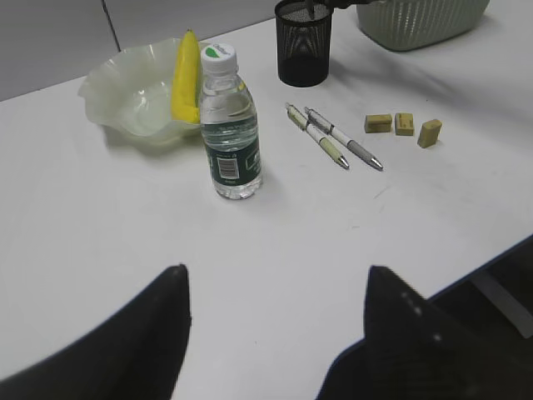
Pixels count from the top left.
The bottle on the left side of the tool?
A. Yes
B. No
A.
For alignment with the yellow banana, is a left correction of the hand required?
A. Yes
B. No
A.
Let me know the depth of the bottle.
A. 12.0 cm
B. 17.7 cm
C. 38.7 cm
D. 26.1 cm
C.
